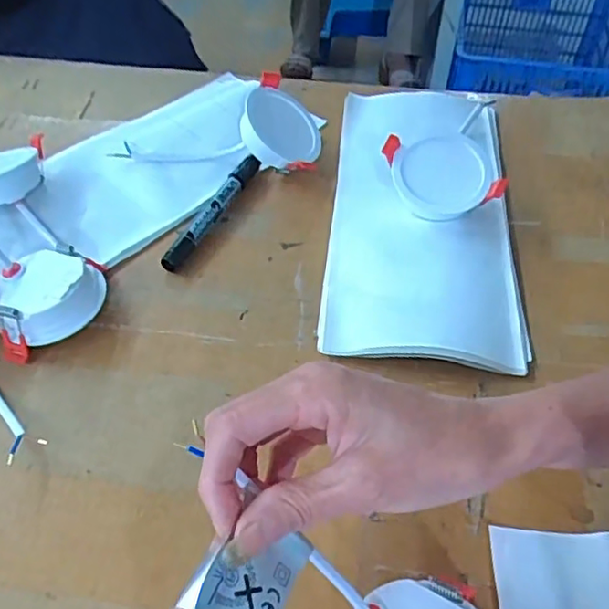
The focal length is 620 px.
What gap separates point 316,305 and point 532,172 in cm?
23.9

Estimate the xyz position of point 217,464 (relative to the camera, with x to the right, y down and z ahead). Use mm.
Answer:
(-33, 60, 231)

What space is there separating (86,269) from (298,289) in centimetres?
14.4

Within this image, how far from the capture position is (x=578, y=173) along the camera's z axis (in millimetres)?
527

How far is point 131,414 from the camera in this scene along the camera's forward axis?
1.196ft

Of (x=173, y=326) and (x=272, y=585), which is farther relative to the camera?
(x=173, y=326)

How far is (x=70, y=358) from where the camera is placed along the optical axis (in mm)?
392

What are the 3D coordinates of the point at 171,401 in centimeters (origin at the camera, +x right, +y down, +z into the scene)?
(-8.0, 5.8, 36.9)

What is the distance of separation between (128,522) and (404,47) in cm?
179.6

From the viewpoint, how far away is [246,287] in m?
0.441

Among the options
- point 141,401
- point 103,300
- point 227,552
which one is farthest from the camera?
point 103,300

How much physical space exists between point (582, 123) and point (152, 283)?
416 millimetres

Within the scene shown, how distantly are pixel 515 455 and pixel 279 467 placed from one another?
104mm

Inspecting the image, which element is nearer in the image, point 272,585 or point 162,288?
point 272,585

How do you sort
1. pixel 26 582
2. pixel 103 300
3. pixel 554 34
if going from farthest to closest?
pixel 554 34, pixel 103 300, pixel 26 582

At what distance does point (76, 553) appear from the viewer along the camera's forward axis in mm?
311

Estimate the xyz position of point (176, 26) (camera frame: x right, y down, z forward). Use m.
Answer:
(-0.302, -0.657, 1.456)

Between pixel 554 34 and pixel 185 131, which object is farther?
pixel 554 34

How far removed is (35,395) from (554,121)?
0.497 metres

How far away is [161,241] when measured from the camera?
0.465 meters

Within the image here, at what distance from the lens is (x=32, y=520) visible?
32.0 centimetres

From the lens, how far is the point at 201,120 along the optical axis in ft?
1.787

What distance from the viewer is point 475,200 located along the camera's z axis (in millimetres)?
453
